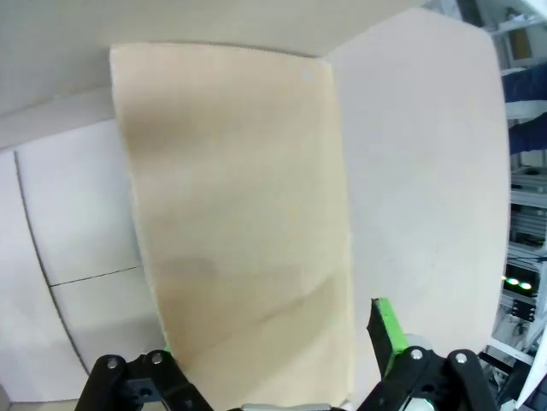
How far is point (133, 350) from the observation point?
246 millimetres

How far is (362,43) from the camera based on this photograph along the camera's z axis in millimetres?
262

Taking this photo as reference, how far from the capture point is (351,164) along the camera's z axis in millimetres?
274

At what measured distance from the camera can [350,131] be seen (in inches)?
10.62

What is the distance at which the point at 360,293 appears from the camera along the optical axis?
29.7 cm
